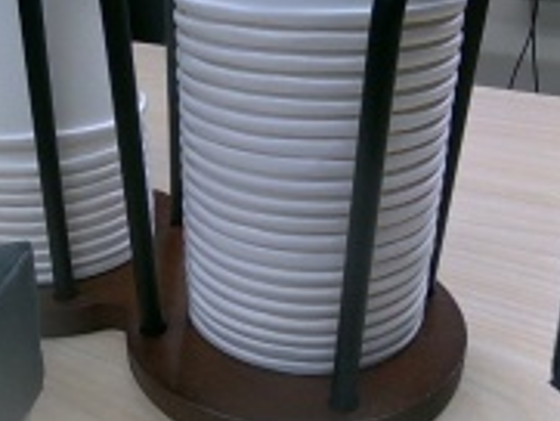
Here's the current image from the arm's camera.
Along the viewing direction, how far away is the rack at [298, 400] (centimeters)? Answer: The rack at [298, 400] sits about 17.8 cm away.
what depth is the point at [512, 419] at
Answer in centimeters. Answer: That's 19.1 cm.
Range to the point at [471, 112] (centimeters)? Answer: Roughly 44.7 cm.
